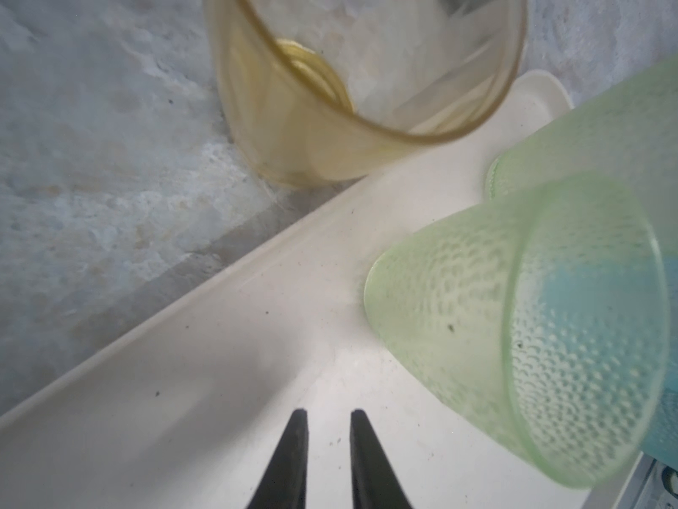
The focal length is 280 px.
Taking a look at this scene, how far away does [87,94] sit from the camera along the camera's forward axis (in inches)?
3.82

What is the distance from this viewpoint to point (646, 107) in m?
0.103

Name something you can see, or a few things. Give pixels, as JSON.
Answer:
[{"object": "amber glass", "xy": [328, 132]}]

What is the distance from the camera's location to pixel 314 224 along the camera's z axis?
4.79 inches

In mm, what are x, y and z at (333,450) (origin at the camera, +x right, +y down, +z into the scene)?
(-3, 83, 127)

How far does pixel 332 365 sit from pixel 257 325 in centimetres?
3.9

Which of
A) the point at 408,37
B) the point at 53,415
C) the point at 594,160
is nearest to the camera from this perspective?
the point at 53,415

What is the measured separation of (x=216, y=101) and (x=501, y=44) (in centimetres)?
9.9

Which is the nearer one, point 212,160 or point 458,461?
point 212,160

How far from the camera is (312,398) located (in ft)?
0.405

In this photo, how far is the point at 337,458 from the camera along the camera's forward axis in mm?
128

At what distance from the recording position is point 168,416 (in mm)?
101

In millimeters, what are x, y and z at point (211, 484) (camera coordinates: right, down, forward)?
(-49, 82, 106)

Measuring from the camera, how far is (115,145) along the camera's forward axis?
10.0 centimetres

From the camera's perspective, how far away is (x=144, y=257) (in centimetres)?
10.2

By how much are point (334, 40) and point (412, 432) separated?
0.605ft
